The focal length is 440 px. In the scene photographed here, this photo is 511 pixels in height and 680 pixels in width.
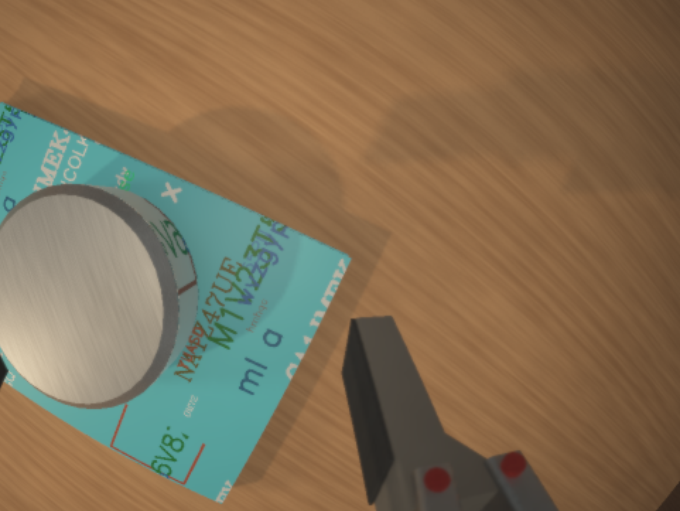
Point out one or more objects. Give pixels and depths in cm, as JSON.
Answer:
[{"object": "book", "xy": [238, 296], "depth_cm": 16.8}, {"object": "can", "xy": [89, 293], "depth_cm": 13.0}]

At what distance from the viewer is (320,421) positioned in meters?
0.191

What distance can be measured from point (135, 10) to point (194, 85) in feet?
0.169

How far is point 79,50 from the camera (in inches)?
6.52

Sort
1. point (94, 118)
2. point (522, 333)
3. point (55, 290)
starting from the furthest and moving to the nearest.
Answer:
1. point (522, 333)
2. point (94, 118)
3. point (55, 290)

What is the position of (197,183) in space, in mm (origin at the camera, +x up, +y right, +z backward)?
(31, -60, -176)

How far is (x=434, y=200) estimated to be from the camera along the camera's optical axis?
18.4 cm

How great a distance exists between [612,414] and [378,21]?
232mm

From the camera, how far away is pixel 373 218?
18.3cm

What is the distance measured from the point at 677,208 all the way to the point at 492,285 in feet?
0.414

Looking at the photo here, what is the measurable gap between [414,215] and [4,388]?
0.749 ft

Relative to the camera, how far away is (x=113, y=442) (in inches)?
6.74

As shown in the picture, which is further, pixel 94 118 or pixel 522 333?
pixel 522 333

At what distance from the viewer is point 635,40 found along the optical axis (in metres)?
0.184

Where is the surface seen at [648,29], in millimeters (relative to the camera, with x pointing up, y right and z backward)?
(121, 181, -184)

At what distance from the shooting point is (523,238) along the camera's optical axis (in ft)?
0.619

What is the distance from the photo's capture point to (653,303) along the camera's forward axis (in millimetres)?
198
